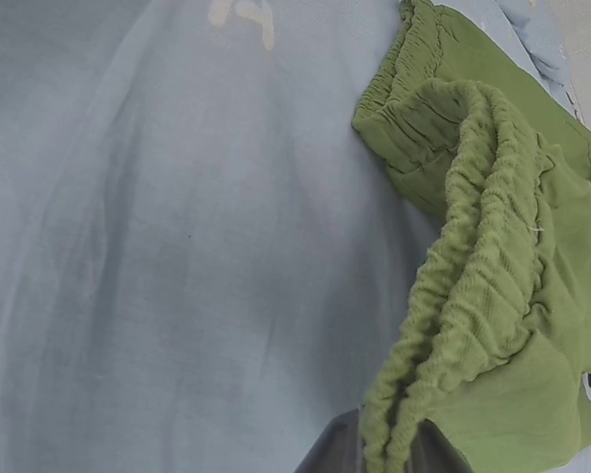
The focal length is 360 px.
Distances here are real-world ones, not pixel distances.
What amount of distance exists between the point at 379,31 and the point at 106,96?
0.17 metres

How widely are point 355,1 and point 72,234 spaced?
19.6 centimetres

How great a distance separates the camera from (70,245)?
84 millimetres

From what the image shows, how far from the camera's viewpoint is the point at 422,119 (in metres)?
0.14

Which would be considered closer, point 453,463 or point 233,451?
point 453,463

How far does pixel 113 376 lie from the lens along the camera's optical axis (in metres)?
0.08

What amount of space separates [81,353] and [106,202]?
38 millimetres

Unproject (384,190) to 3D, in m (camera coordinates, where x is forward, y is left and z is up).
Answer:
(0.166, -0.042, 0.022)

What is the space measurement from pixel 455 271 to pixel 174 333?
0.253 feet

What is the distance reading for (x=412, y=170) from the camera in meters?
0.16

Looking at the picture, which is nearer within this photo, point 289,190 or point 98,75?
point 98,75

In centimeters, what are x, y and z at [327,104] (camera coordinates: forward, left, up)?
(15.3, -1.2, 5.9)

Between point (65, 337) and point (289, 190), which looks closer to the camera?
point (65, 337)

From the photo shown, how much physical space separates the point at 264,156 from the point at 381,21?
0.15 m

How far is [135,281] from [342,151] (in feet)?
0.33

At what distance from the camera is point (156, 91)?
10.5 centimetres

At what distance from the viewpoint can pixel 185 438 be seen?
0.293 ft

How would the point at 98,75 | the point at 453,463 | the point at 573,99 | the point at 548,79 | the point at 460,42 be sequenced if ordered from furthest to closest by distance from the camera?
the point at 573,99, the point at 548,79, the point at 460,42, the point at 98,75, the point at 453,463

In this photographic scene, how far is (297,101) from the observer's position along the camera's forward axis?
142mm

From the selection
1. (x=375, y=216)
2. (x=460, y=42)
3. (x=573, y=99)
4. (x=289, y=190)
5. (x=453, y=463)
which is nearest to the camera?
(x=453, y=463)

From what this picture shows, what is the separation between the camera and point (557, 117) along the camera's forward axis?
0.25m

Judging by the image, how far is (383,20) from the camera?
207 mm

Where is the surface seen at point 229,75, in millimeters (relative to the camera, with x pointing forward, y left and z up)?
(123, 25, 57)
